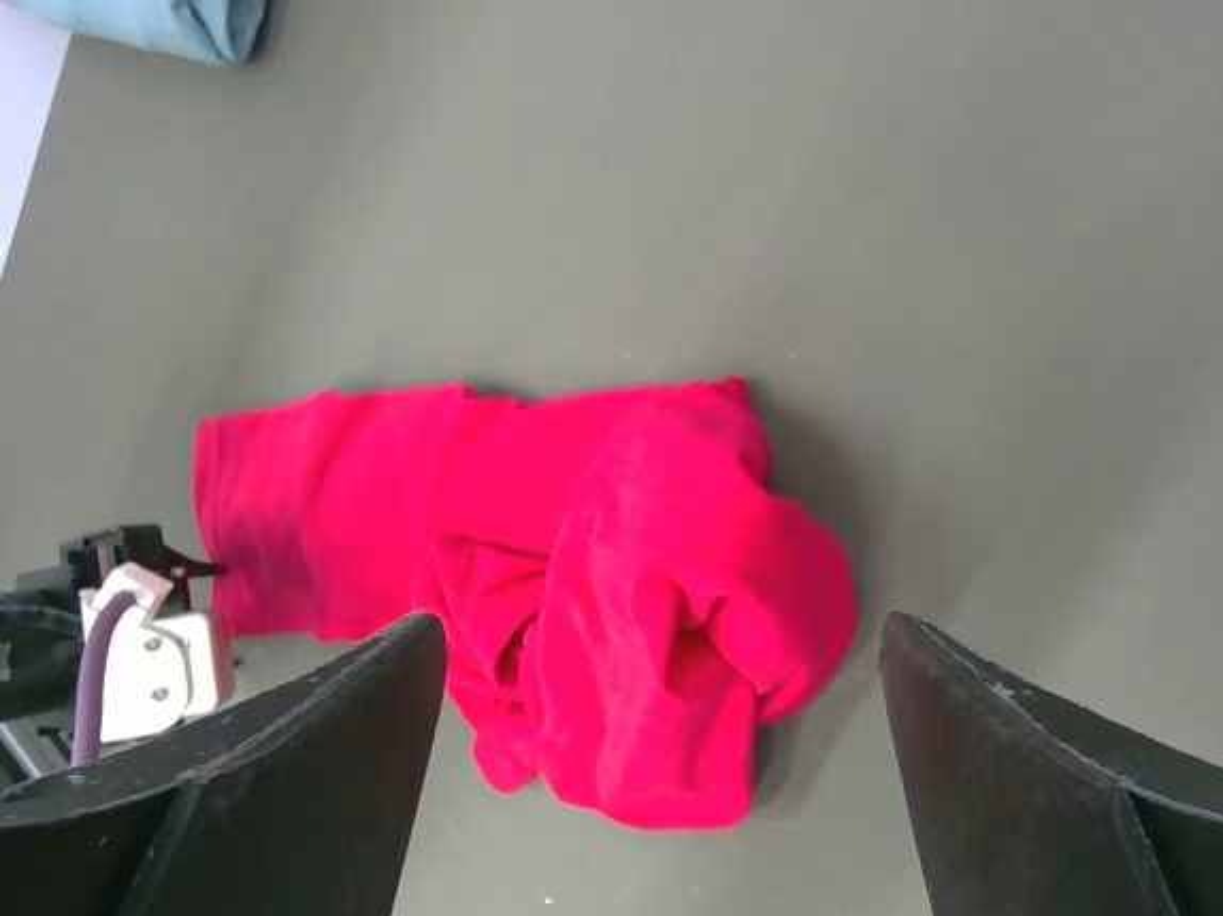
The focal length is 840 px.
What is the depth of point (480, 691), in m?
0.37
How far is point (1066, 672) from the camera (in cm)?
29.1
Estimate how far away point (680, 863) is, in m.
0.36
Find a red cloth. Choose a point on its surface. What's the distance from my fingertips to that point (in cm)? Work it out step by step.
Where the fingertips would meet: at (660, 632), depth ≈ 14.9 cm
Red cloth: at (642, 608), depth ≈ 27.1 cm
Forward = object depth - fingertip depth = 27.1 - 14.9 = 12.2 cm
Right of the fingertips ≈ -0.9 cm
Down from the fingertips ≈ 0.9 cm
Straight-line distance = sqrt(forward^2 + right^2 + down^2) = sqrt(12.2^2 + (-0.9)^2 + 0.9^2) = 12.3 cm
